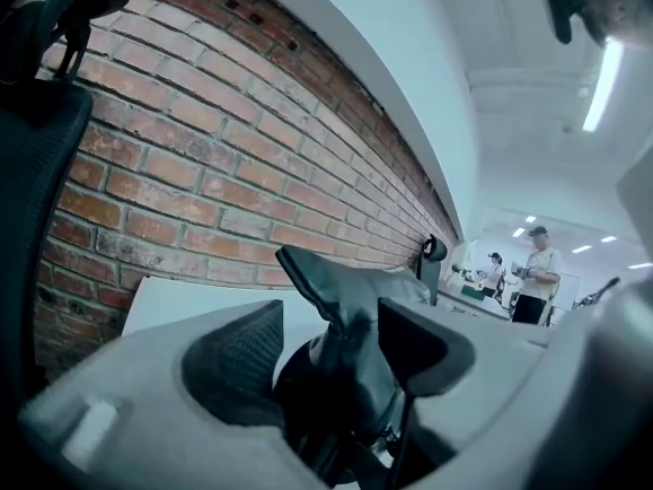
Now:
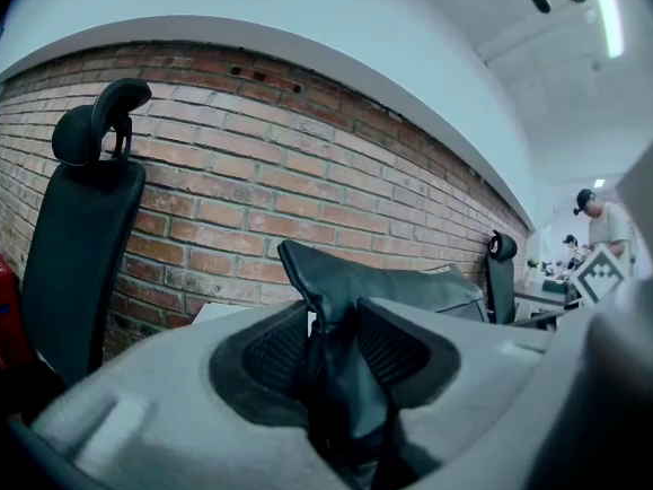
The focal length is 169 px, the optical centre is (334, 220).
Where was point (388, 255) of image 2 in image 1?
[340, 241]
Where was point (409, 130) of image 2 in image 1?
[386, 126]
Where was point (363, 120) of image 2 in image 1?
[348, 102]
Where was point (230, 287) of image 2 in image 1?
[173, 259]
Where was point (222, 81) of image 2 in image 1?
[213, 11]
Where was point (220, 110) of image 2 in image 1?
[199, 43]
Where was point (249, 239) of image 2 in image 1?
[201, 206]
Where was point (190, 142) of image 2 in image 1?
[151, 74]
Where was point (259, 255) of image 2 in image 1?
[211, 226]
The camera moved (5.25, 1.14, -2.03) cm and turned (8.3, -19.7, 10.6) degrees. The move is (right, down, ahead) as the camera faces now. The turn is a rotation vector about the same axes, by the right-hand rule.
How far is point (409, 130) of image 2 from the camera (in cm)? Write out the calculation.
Same point in image 1: (386, 126)
Lens distortion: too large to triangulate
Estimated depth ~ 59.6 cm
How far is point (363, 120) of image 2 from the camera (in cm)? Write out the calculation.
Same point in image 1: (348, 102)
Lens distortion: too large to triangulate
Estimated depth ~ 51.4 cm
